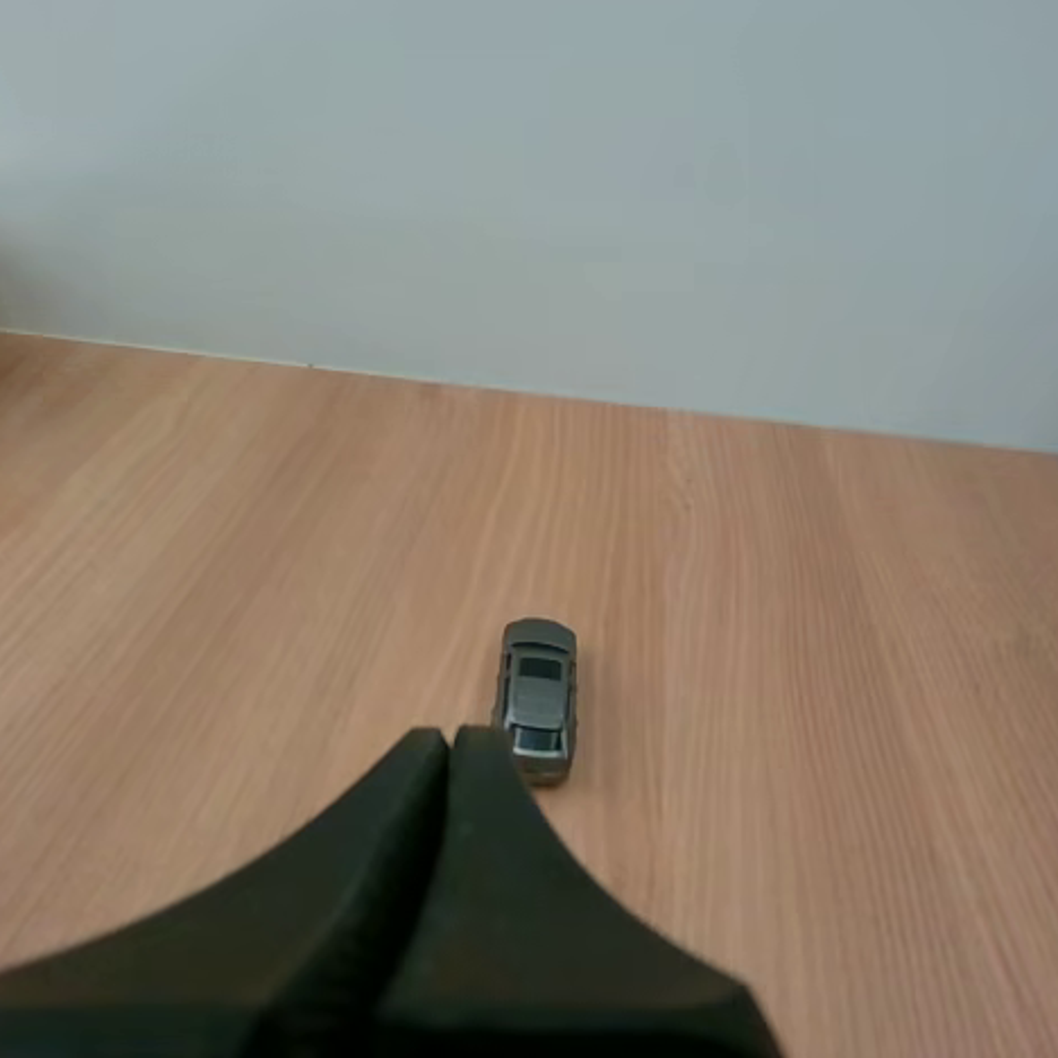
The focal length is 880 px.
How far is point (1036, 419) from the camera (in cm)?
46.3
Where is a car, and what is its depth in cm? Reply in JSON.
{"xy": [536, 695], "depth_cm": 27.3}
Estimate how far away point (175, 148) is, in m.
0.430
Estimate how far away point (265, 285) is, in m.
0.467
